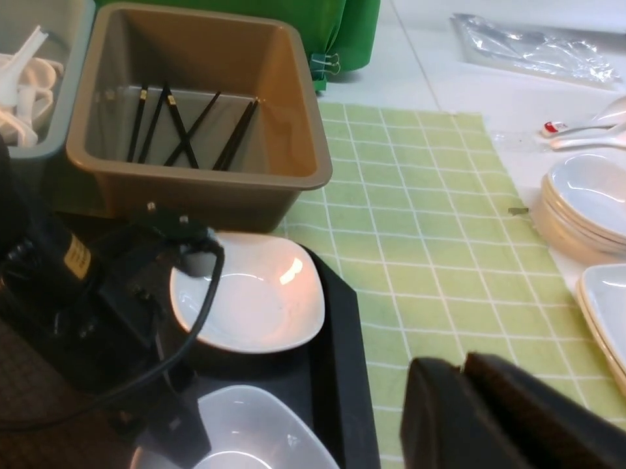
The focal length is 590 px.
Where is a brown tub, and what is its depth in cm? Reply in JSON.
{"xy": [204, 189], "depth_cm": 49.4}
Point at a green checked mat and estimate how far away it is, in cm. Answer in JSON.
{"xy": [419, 215], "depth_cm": 63.9}
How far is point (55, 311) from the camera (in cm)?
29.1
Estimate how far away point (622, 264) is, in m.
0.580
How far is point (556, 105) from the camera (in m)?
0.852
